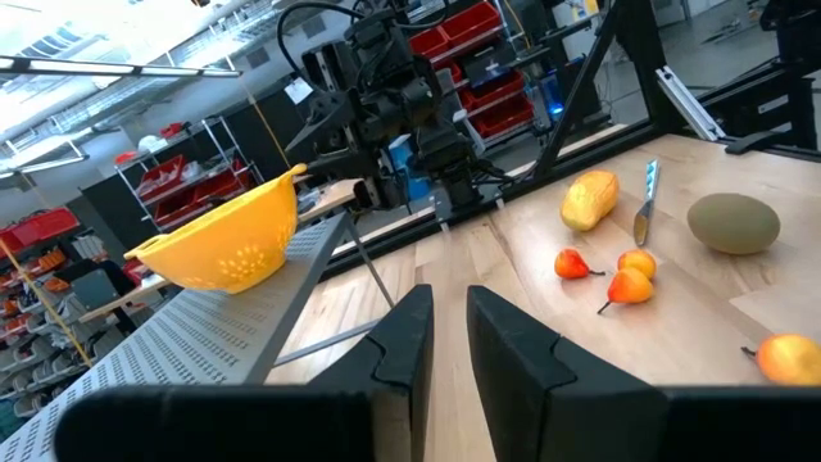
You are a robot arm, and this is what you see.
lateral correction for the yellow colander: left
side offset from the gripper to the small red-orange toy pear seen at (631,286) (centimeters): 17.8 right
the small red-orange toy pear seen at (631,286) camera range (centimeters): 35.8
fingertip plane to the olive-green oval fruit (centimeters): 23.4
the yellow colander forward offset from the fingertips along the tool axis (centimeters): 22.1
